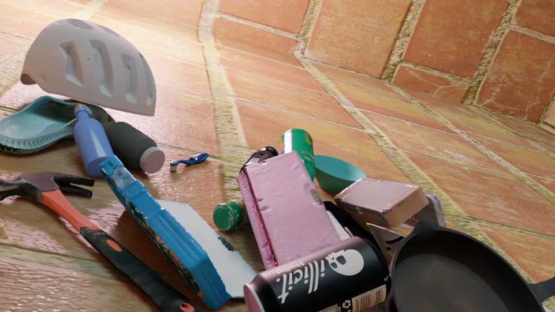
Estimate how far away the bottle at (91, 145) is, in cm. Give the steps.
Edges: (77, 105), (102, 176)
True span parallel to the image plane: about 11.8 cm
Span in the image = sqrt((102 - 77)^2 + (176 - 105)^2) = 75 px
Focal length: about 530 px
Distance from the camera = focal length * true span / span in the image = 530 * 11.8 / 75 = 83.4 cm
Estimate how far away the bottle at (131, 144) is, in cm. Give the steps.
Edges: (111, 124), (158, 171)
True span parallel to the image plane: about 11.2 cm
Span in the image = sqrt((158 - 111)^2 + (171 - 124)^2) = 66 px
Distance from the camera = focal length * true span / span in the image = 530 * 11.2 / 66 = 89.9 cm
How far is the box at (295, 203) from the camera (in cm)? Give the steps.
Edges: (266, 159), (302, 257)
True span parallel to the image plane: about 14.3 cm
Span in the image = sqrt((302 - 266)^2 + (257 - 159)^2) = 104 px
Distance from the camera = focal length * true span / span in the image = 530 * 14.3 / 104 = 72.9 cm
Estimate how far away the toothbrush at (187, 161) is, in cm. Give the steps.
Edges: (169, 167), (208, 155)
True span parallel to the image plane: about 7.4 cm
Span in the image = sqrt((208 - 169)^2 + (167 - 155)^2) = 41 px
Distance from the camera = focal length * true span / span in the image = 530 * 7.4 / 41 = 95.7 cm
